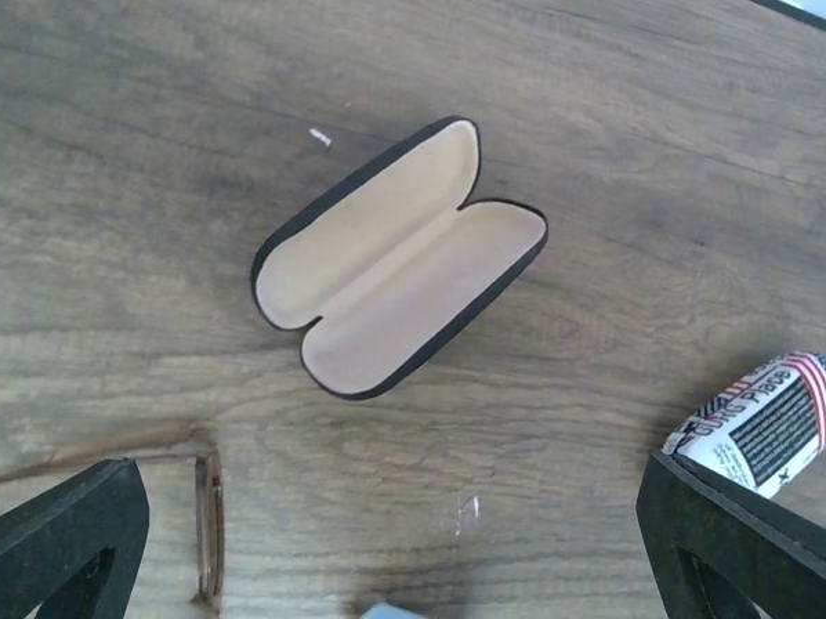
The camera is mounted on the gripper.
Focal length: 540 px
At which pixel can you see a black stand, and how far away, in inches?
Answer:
No black stand in view, so I can't say.
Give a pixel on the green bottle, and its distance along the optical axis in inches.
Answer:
I can't answer that: there isn't a green bottle in the photo.
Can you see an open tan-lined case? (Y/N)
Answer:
Y.
